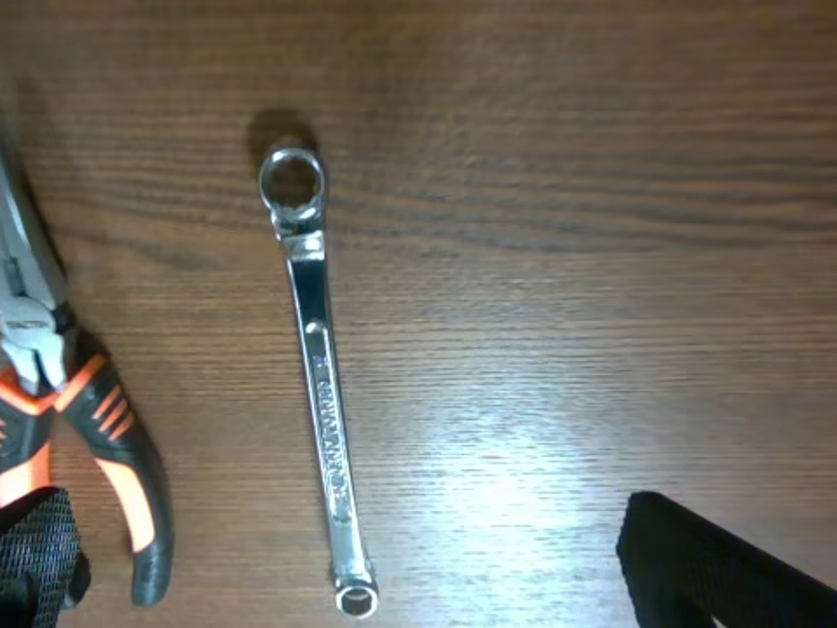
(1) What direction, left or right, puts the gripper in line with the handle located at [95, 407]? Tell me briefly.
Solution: Pretty sure it's left.
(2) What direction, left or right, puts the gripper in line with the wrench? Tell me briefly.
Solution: Pretty sure it's left.
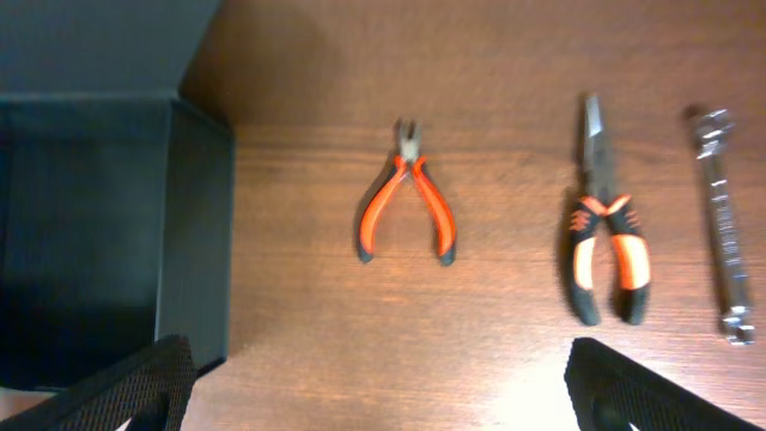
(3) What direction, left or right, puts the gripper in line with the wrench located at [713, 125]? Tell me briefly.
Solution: Pretty sure it's right.
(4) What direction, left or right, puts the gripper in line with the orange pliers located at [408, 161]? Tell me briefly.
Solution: Pretty sure it's right.
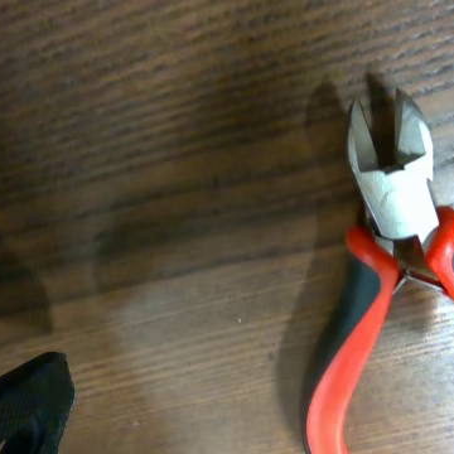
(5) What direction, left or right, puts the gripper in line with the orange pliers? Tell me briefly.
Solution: Pretty sure it's right.
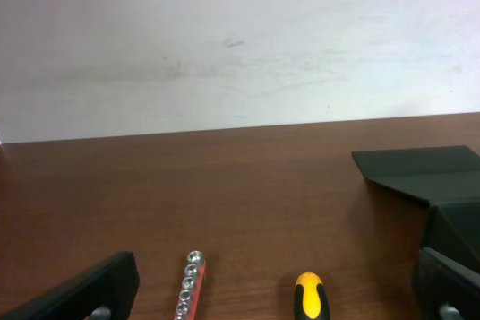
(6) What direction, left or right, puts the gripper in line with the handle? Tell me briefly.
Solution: Pretty sure it's right.
